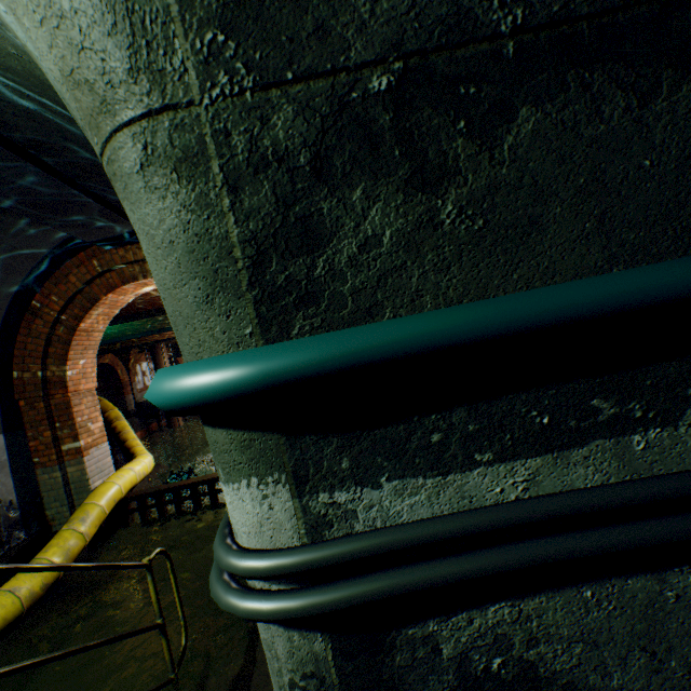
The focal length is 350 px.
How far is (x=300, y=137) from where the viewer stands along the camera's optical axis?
786 millimetres

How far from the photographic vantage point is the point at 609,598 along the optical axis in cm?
92

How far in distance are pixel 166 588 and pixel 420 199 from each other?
5485 mm

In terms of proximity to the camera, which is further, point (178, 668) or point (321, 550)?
point (178, 668)

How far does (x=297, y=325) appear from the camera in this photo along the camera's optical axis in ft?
2.81

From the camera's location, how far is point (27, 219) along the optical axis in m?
4.17

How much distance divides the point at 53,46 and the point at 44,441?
6.56 meters

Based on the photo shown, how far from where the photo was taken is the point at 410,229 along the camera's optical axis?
83 cm

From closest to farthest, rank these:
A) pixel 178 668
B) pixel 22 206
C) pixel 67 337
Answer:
pixel 178 668
pixel 22 206
pixel 67 337

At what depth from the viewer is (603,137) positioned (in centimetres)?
81

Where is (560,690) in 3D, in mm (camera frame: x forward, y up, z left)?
(927, -926, -578)

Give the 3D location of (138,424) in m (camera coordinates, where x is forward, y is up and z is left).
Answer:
(21.27, -4.88, 12.73)

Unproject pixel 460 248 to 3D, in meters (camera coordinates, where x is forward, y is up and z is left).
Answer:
(0.84, 0.23, -0.28)

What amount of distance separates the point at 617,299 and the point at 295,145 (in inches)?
30.5

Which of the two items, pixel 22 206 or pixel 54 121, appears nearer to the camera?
pixel 54 121

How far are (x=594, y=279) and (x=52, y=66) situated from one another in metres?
1.34

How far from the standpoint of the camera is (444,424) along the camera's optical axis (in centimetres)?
88

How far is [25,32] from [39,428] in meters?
6.46

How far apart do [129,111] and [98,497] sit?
20.7ft

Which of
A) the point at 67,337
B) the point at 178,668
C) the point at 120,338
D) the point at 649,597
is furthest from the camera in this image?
the point at 120,338

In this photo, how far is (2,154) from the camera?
2.90m

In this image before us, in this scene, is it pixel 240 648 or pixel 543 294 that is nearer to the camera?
pixel 543 294

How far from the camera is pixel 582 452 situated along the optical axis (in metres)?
0.89
